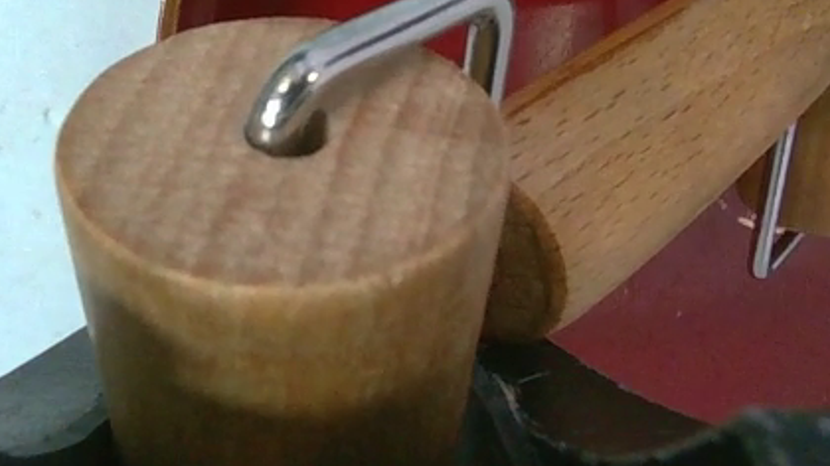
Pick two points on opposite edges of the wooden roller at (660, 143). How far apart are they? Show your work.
Actual span: about 2.8 cm
Edges: (584, 54), (711, 202)
Apparent span = sqrt((711 - 584)^2 + (202 - 54)^2) = 195 px
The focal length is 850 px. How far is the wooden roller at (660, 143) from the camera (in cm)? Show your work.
Depth = focal length * actual span / apparent span = 850 * 2.8 / 195 = 12.2 cm
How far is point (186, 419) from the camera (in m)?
0.068
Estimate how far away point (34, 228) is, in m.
0.167
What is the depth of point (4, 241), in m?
0.166
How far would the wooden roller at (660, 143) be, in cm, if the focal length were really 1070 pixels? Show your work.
Depth = focal length * actual span / apparent span = 1070 * 2.8 / 195 = 15.4 cm
